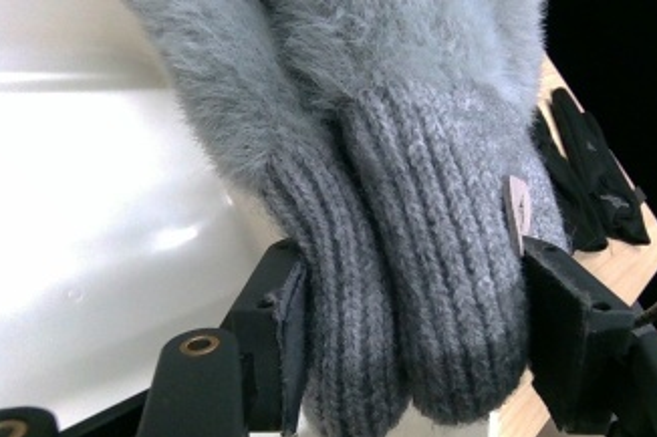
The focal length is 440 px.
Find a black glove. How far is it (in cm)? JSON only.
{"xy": [613, 198], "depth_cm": 50.0}
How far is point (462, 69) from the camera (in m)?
0.09
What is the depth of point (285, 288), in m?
0.08
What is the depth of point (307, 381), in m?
0.09
